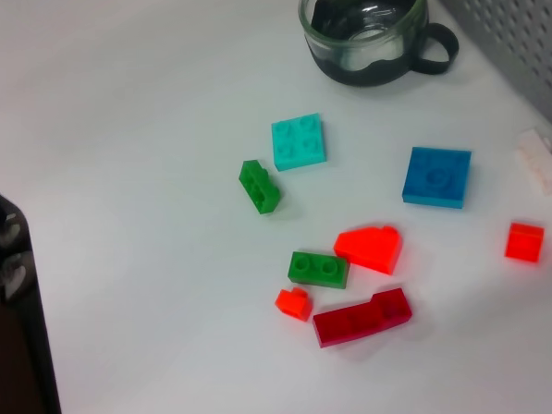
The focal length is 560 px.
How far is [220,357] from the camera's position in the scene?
313 millimetres

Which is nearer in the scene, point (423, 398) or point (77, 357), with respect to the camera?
point (423, 398)

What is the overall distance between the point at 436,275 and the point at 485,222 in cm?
4.0

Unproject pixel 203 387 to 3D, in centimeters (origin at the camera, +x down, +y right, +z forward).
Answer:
(9.9, -4.0, 30.8)

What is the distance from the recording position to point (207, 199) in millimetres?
363

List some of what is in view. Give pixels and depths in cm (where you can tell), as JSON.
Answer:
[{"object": "grey-green storage bin", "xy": [522, 37], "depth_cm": 28.3}, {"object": "clear glass teacup", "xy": [370, 31]}, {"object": "dark red bar", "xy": [362, 317], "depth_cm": 28.7}, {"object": "blue block", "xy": [436, 177], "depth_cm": 31.0}]

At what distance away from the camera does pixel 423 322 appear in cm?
28.8

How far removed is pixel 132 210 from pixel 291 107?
12.7 centimetres

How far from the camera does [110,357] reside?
13.14 inches

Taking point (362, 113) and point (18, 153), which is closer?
point (362, 113)

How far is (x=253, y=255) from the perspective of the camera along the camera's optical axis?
0.335 m

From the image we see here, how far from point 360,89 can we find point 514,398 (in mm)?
204

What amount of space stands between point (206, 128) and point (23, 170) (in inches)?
5.84

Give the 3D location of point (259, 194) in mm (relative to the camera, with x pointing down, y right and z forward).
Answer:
(-8, -10, 344)

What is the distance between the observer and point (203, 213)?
0.360m

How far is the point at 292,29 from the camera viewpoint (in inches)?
16.00

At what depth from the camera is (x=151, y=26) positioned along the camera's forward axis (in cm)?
45.4

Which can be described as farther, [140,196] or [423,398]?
[140,196]
